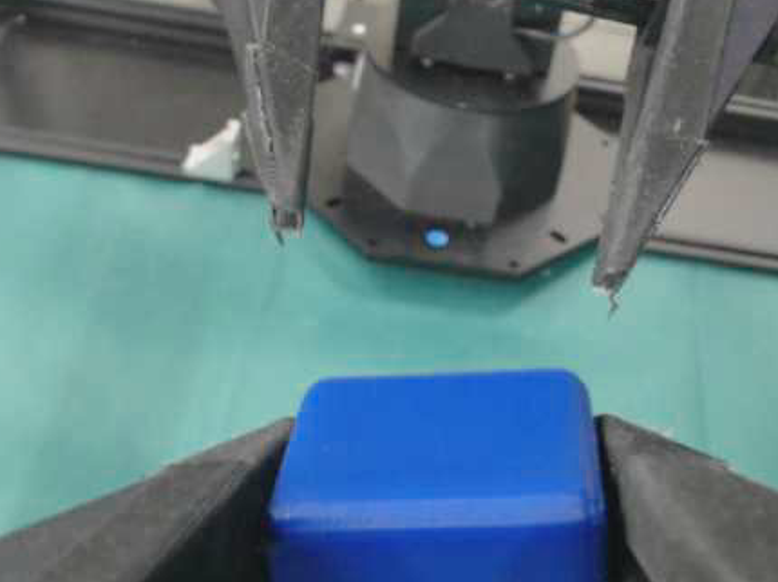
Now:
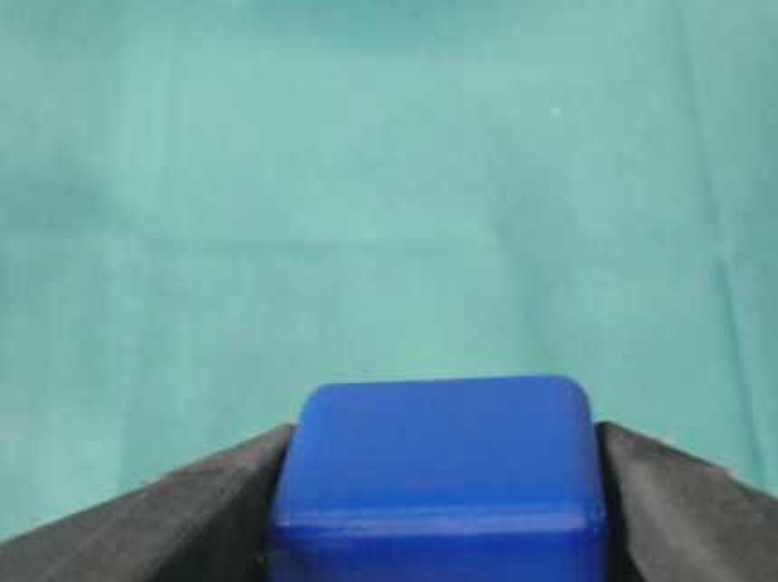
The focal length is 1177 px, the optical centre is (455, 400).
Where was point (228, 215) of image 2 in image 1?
hidden
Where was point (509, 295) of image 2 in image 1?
out of view
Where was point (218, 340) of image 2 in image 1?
out of view
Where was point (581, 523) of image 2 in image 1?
moved
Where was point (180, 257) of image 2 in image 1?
hidden
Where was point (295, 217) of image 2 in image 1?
hidden
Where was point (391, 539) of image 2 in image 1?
moved
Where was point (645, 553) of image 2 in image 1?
on the gripper
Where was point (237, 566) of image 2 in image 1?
on the gripper
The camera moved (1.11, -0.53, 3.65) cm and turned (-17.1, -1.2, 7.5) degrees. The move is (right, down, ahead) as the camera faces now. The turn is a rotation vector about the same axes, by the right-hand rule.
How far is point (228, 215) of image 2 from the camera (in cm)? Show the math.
In image 1: hidden, so can't triangulate
Depth ≈ 46.4 cm
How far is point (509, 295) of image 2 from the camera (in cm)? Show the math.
In image 1: out of view, so can't triangulate
Depth ≈ 46.1 cm
